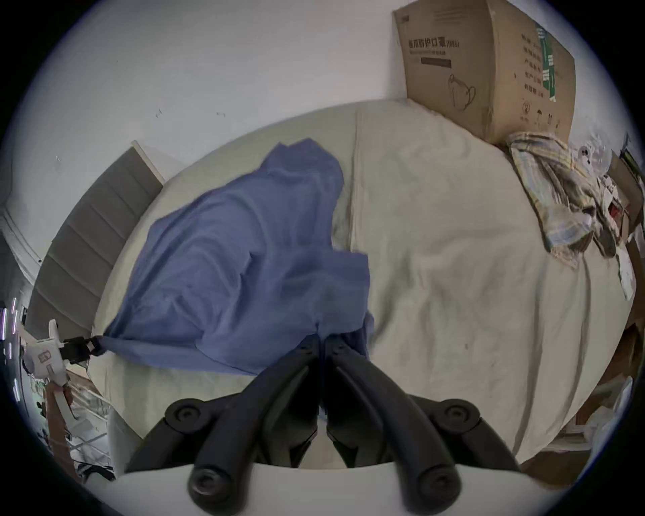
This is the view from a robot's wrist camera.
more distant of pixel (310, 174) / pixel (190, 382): pixel (310, 174)
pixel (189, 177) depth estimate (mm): 666
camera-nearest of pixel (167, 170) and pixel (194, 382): pixel (194, 382)
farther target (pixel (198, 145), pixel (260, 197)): pixel (198, 145)
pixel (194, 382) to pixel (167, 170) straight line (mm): 1271
